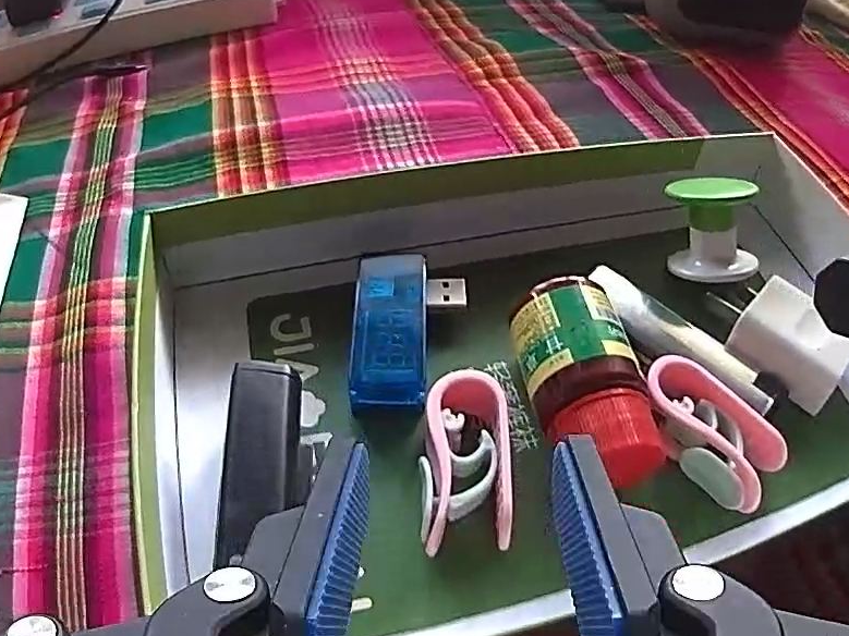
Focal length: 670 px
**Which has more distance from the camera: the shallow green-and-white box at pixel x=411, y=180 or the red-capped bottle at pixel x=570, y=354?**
The shallow green-and-white box.

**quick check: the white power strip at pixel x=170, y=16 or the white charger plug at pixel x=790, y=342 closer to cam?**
The white charger plug.

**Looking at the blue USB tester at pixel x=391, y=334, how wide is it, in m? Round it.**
Approximately 0.02 metres.

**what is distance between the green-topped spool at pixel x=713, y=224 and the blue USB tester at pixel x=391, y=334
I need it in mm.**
Approximately 117 millimetres.

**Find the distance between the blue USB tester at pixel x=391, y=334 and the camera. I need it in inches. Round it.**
Approximately 8 inches.

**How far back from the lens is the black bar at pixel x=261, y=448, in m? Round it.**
Approximately 0.15 metres.

